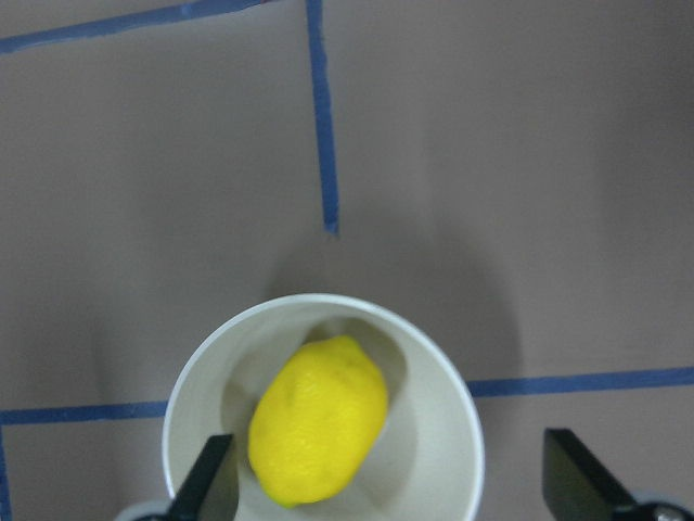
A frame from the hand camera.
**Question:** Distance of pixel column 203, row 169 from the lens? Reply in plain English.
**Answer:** The distance from the camera to pixel column 203, row 169 is 306 mm.

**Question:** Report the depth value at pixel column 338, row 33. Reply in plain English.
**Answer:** The camera sees pixel column 338, row 33 at a depth of 288 mm.

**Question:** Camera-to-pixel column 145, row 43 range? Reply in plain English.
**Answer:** Pixel column 145, row 43 appears at a camera distance of 304 mm.

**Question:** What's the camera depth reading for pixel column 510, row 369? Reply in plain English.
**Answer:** By my estimate, pixel column 510, row 369 is 289 mm from the camera.

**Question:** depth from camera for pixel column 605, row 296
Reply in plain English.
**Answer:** The image puts pixel column 605, row 296 at a depth of 279 mm.

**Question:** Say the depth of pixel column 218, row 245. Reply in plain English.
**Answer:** By my estimate, pixel column 218, row 245 is 308 mm from the camera.

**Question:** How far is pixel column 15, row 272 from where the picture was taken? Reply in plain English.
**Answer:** The camera is separated from pixel column 15, row 272 by 329 mm.

